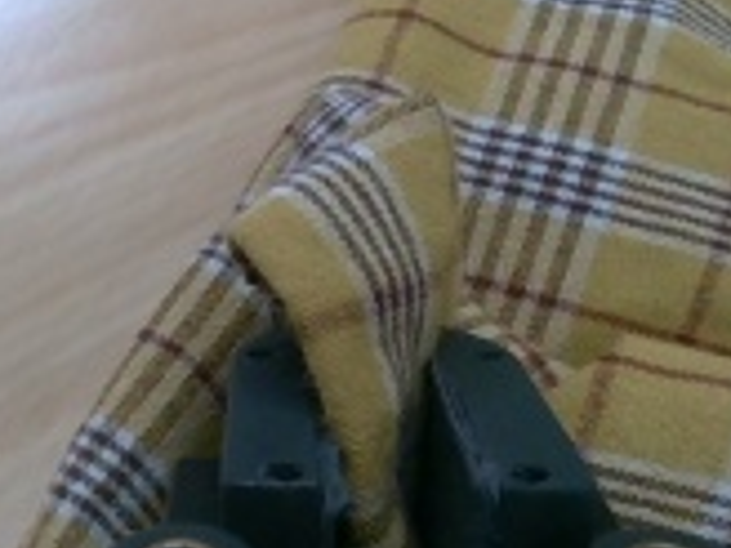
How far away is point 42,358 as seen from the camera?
0.399 ft

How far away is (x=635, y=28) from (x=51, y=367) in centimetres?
11.0

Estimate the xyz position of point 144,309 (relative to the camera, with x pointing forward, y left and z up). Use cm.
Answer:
(12.0, 2.8, -0.5)

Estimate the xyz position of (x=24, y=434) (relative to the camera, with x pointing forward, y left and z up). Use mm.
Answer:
(114, 42, -19)

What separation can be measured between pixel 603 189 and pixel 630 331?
2.4cm

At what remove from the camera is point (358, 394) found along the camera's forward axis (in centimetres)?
8.9

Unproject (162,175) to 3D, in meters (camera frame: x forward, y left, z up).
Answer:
(0.142, 0.030, 0.014)

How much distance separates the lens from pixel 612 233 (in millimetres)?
132

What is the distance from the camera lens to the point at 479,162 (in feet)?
0.471

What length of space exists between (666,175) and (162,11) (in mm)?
86

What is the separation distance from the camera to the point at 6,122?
147 mm

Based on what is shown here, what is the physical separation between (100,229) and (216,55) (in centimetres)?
3.9

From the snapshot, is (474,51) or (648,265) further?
(474,51)

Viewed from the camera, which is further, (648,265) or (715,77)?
(715,77)

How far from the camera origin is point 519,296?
12.6cm

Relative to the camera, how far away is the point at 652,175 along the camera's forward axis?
5.48 inches

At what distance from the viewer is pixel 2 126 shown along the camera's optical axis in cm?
14.6

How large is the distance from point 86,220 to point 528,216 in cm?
6.2

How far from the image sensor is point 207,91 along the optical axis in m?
0.154

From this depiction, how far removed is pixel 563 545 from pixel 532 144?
0.267 ft
